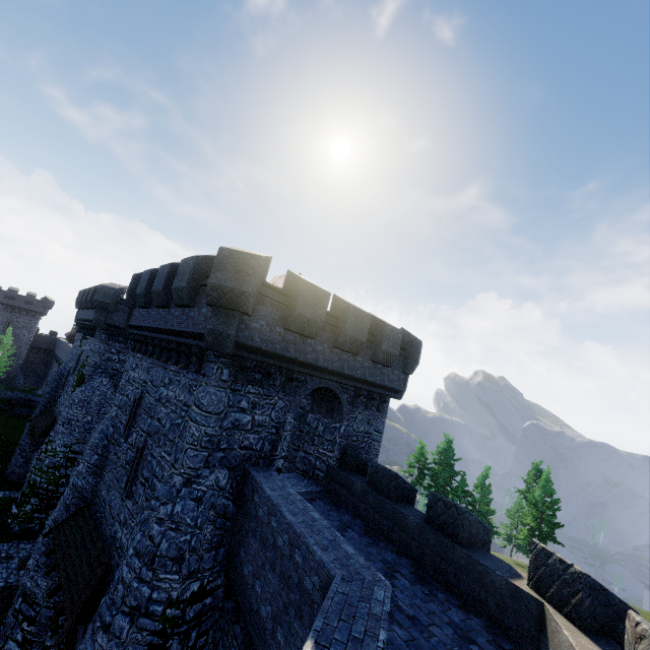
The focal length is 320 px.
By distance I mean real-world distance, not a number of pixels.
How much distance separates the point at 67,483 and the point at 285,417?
20786 mm

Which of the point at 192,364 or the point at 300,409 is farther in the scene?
the point at 300,409

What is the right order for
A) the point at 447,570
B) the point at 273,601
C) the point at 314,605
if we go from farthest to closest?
1. the point at 447,570
2. the point at 273,601
3. the point at 314,605

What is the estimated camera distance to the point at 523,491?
4484 cm

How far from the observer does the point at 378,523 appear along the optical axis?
10.8 metres

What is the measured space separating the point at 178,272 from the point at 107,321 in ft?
54.5

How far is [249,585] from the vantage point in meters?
8.45

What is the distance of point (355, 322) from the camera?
42.9ft

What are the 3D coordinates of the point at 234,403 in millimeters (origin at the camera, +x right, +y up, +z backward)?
(-2961, -2564, -10586)

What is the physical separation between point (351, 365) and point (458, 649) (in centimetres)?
891

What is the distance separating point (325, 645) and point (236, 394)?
7305 millimetres

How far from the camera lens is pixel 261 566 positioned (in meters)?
8.20

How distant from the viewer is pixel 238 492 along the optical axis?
35.4 ft

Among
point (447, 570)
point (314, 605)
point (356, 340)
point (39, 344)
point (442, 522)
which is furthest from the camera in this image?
point (39, 344)

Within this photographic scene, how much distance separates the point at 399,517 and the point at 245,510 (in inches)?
189

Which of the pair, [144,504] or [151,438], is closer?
[144,504]

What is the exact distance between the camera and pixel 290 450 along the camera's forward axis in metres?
18.0

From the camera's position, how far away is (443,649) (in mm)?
6121

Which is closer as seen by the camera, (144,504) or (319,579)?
(319,579)

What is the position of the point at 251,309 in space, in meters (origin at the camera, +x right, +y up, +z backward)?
(-2.28, 0.49, -10.07)

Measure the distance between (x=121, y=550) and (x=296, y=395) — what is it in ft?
25.0

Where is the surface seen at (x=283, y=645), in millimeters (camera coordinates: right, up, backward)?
(-826, -6432, -6523)

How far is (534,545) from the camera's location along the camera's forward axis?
7246 millimetres
